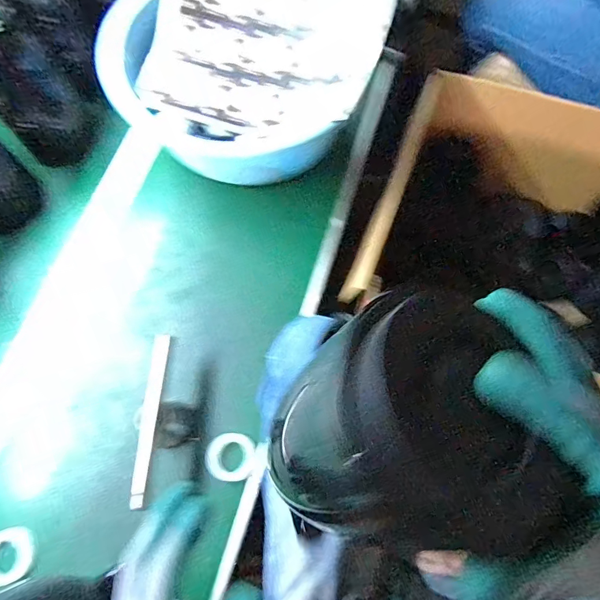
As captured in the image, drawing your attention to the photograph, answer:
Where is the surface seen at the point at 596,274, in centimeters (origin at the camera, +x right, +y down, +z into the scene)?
(65.0, -5.4, 89.1)

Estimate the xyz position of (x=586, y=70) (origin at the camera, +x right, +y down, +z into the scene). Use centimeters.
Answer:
(54.6, -43.5, 79.8)

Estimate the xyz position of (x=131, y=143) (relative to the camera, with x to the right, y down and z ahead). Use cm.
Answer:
(-25.2, -23.3, 63.3)

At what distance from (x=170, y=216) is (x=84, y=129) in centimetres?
20.4

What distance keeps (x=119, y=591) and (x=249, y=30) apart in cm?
73.2

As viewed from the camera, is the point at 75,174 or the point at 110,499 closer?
the point at 110,499

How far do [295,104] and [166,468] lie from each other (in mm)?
532

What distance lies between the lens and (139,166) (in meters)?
0.64

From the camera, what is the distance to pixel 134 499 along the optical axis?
0.44m

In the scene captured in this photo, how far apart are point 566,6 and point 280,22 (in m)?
0.68

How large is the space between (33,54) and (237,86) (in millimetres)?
278

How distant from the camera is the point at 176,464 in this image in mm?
483

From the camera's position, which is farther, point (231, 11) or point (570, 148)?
point (570, 148)

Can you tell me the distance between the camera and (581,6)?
883 mm

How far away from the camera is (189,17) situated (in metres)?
0.66

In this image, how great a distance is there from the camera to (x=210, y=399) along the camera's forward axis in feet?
1.81

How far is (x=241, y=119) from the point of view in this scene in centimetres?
63.6

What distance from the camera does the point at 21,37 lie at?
57.3cm

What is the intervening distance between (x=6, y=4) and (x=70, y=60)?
0.09 meters

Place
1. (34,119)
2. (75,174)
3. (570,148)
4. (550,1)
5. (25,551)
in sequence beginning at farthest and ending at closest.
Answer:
(550,1) → (570,148) → (75,174) → (34,119) → (25,551)

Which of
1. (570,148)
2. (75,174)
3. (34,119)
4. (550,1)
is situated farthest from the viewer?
(550,1)

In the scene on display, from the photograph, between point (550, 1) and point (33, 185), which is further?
point (550, 1)

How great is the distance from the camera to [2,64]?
0.57 m
